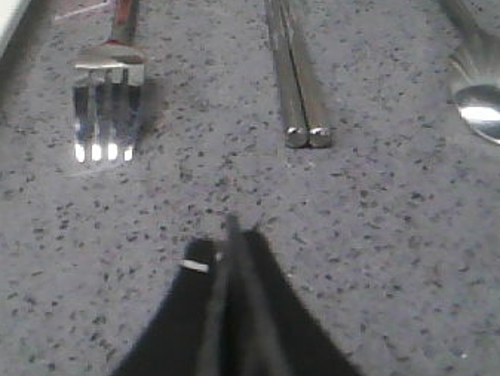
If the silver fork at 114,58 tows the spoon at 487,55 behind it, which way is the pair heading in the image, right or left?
left
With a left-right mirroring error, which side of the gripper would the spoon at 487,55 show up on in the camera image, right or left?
left
